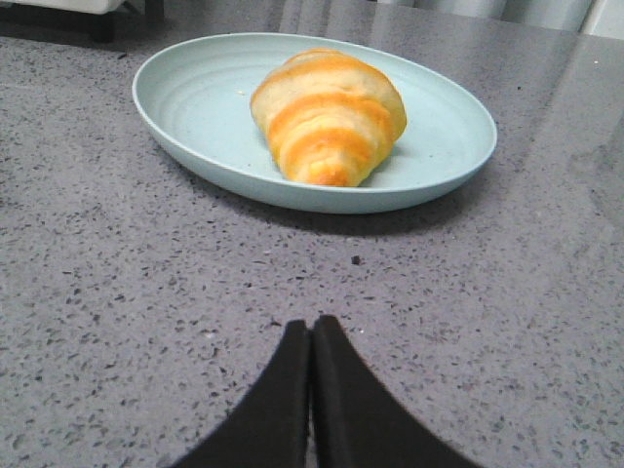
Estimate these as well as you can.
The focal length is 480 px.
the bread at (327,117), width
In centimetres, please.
approximately 7.6 cm
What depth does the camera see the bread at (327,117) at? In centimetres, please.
approximately 23.0 cm
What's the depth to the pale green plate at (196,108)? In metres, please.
approximately 0.293 m
